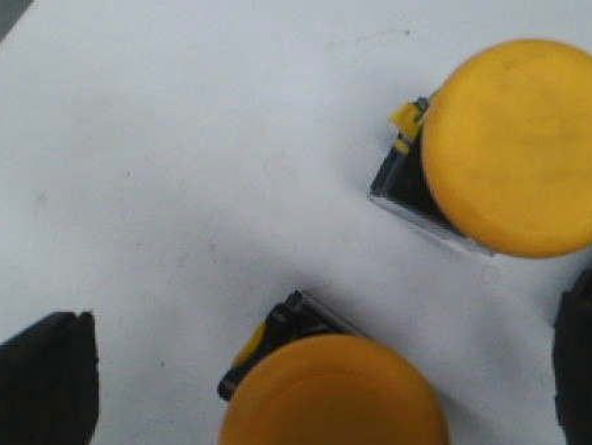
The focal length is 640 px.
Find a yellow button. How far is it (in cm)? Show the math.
Pixel: (536, 138)
Edge pixels: (534, 40), (534, 256)
Apparent span = 256 - 40 = 216 px
Actual span ≈ 3.8 cm
Distance from the camera = focal length * actual span / apparent span = 640 * 3.8 / 216 = 11.3 cm
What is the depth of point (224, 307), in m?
0.181
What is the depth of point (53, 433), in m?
0.085
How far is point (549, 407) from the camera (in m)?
0.184
